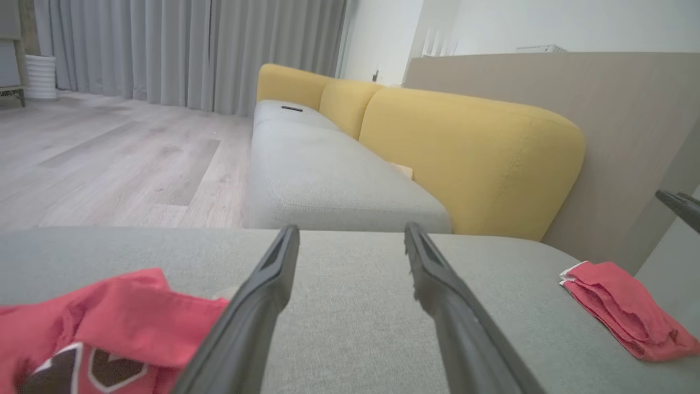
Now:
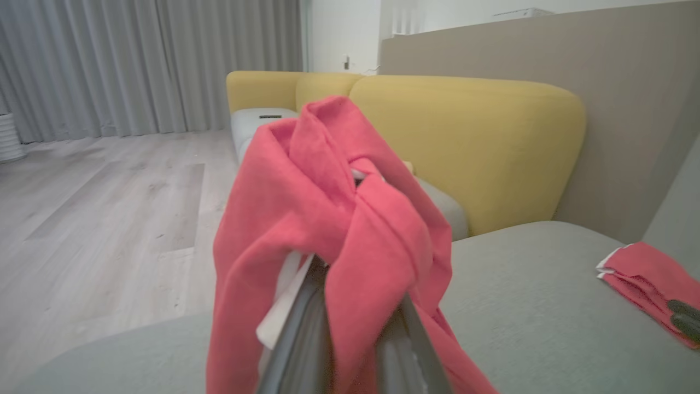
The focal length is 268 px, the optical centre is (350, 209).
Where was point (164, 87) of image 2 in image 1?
[201, 65]
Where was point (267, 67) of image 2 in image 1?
[301, 66]
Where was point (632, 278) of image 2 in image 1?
[592, 286]
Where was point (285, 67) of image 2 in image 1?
[319, 70]
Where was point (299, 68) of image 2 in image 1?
[332, 73]
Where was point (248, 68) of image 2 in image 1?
[282, 64]
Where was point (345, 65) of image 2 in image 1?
[374, 78]
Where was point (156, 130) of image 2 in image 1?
[184, 104]
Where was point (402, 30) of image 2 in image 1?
[432, 52]
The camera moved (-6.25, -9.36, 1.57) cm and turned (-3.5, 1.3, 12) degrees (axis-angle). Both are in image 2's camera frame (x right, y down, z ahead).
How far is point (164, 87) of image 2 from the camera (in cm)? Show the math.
In image 1: (201, 65)
Lens distortion: small
With the camera's turn undone = (201, 65) rotated by (3.5, -1.3, -12) degrees = (158, 78)
Parallax in y = 78 - 87 = -9 px, too small to triangulate
Depth ~ 287.1 cm
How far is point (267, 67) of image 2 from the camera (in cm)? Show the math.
In image 1: (301, 66)
Lens distortion: small
With the camera's turn undone = (301, 66) rotated by (3.5, -1.3, -12) degrees = (261, 58)
Parallax in y = 58 - 67 = -9 px, too small to triangulate
Depth ~ 323.0 cm
